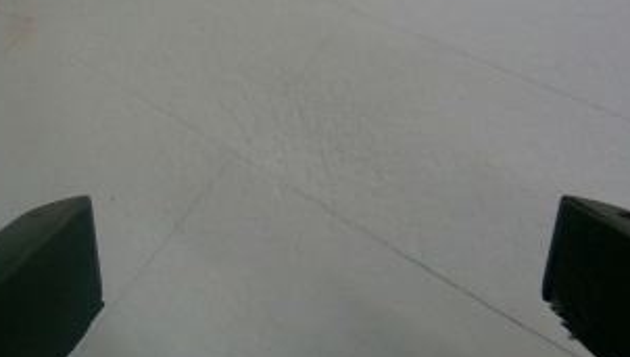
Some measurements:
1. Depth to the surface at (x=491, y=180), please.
About 180 millimeters
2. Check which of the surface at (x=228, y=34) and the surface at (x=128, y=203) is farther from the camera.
The surface at (x=228, y=34)
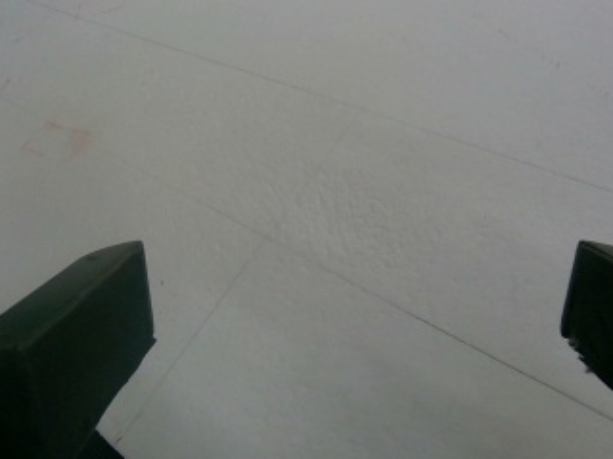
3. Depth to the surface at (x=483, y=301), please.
About 171 millimeters
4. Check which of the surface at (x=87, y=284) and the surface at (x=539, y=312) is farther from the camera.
The surface at (x=539, y=312)
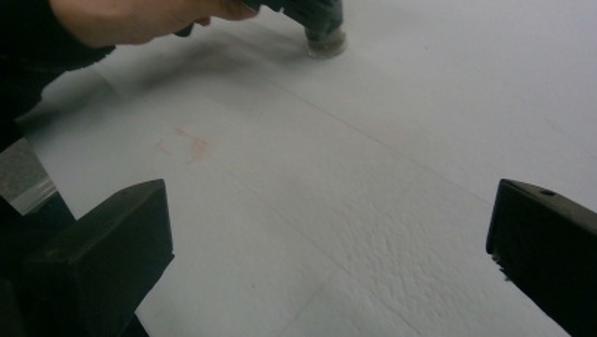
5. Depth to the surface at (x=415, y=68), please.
About 285 millimeters
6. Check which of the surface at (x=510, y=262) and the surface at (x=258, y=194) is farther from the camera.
The surface at (x=258, y=194)
